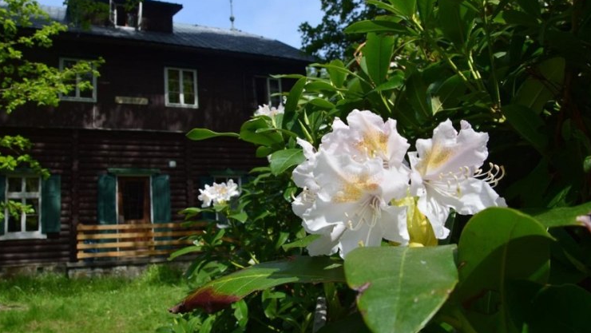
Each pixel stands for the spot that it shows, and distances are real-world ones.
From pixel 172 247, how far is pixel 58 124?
383cm

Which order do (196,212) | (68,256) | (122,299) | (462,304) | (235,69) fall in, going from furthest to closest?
(235,69) > (68,256) > (122,299) > (196,212) > (462,304)

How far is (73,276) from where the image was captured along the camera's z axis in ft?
35.1

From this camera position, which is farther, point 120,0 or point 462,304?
point 120,0

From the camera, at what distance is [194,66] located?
44.4ft

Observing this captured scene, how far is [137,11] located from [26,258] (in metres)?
7.10

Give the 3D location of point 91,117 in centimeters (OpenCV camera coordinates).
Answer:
(-480, -115, 1210)

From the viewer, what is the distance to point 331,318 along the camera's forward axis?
1156 mm

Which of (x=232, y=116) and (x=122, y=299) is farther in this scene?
(x=232, y=116)

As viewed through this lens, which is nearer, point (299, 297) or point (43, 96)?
point (299, 297)

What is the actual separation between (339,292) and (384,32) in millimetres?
709

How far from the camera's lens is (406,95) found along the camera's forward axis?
0.96 metres

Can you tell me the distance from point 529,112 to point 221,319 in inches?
61.9

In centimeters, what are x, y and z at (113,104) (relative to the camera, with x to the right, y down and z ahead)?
(-439, -150, 1236)

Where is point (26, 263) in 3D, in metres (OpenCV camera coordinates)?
(-5.88, 2.12, 11.28)

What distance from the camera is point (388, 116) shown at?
39.3 inches

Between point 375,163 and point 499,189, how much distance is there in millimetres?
527

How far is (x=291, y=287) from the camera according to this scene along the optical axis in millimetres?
1892

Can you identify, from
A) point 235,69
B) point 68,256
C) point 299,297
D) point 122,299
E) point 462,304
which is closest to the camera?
point 462,304

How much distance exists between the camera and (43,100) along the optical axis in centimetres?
876

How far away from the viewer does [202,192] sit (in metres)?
4.00

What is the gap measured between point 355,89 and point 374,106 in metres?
0.19

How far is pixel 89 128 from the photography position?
12.1 meters
